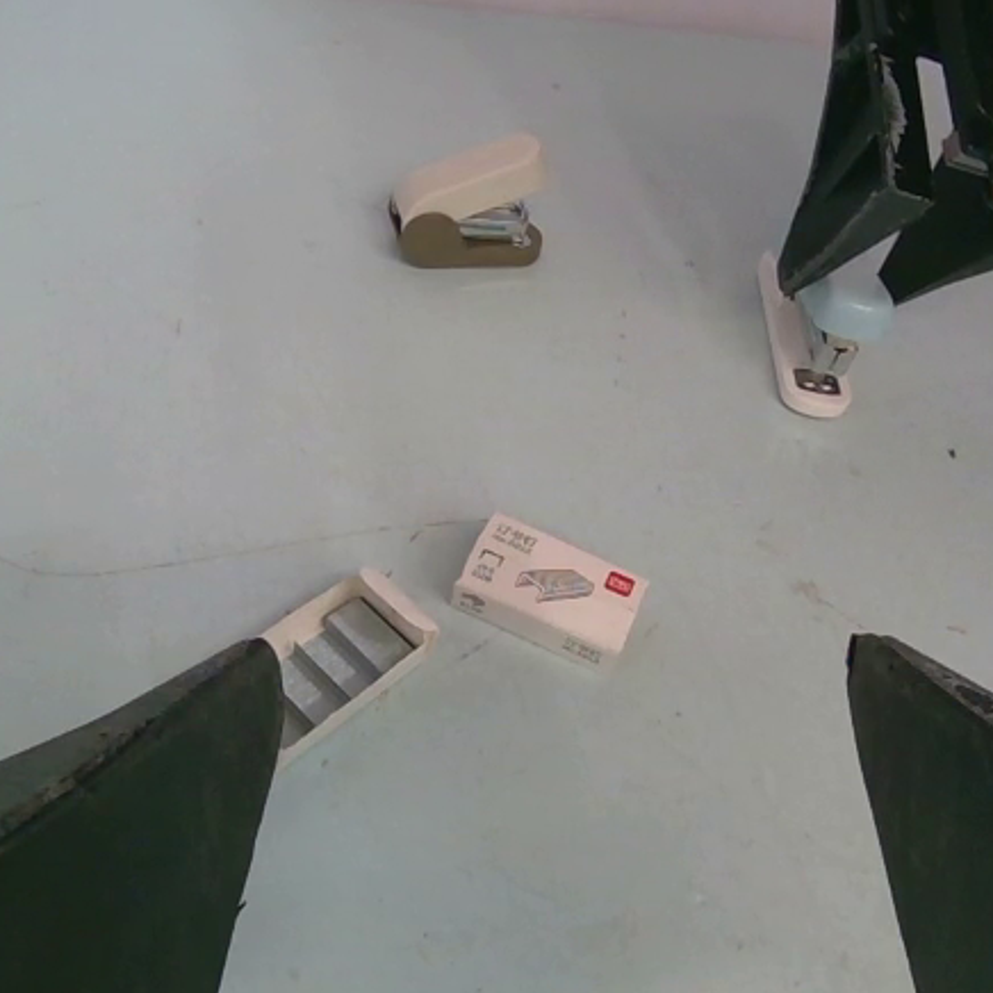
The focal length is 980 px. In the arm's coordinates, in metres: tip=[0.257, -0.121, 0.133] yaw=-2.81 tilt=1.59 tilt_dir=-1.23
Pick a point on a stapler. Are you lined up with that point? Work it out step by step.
Stapler: pixel (458, 210)
Where the gripper would land if it went straight down: (461, 945)
Error right in the picture ≈ -0.026 m
Error up in the picture ≈ 0.281 m
Picture right, in the arm's axes = (cos(yaw), sin(yaw)) = (cos(-2.81), sin(-2.81)) = (-0.946, -0.326)
Picture up, in the arm's axes = (-sin(yaw), cos(yaw)) = (0.326, -0.946)
Move = error right · picture right + error up · picture up = -0.026 · (-0.946, -0.326) + 0.281 · (0.326, -0.946) = (0.116, -0.257) m
Goal = tip + move = (0.257, -0.121) + (0.116, -0.257) = (0.373, -0.378) m
Length of the move = √(0.116² + (-0.257)²) = 0.282 m
Lined up (within 0.02 m)? 0.282 ≥ 0.02, so no
